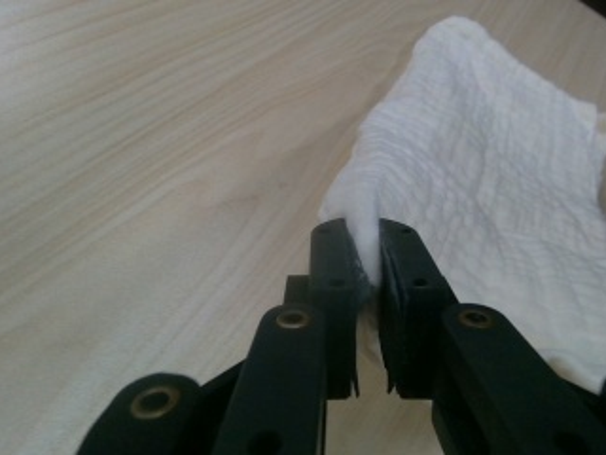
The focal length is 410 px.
Q1. What distance separates the spot at (510, 91) from the camera (inches)?
A1. About 10.2 inches from the camera.

Q2. What distance separates the spot at (233, 245) from the camera (inches)?
A2. About 6.5 inches from the camera.

Q3. What distance separates the spot at (517, 236) from the camera (inches)?
A3. About 7.9 inches from the camera.

Q4. What distance separates the cloth at (489, 200) from the camera (inches)?
A4. About 8.2 inches from the camera.

Q5. What distance separates the spot at (180, 40) from the camera (inches)?
A5. About 8.4 inches from the camera.

Q6. What distance separates the spot at (534, 141) from the camera (inches)?
A6. About 9.5 inches from the camera.

Q7. Report the depth value at the spot at (574, 245). Use inches.
A7. Depth: 8.2 inches.

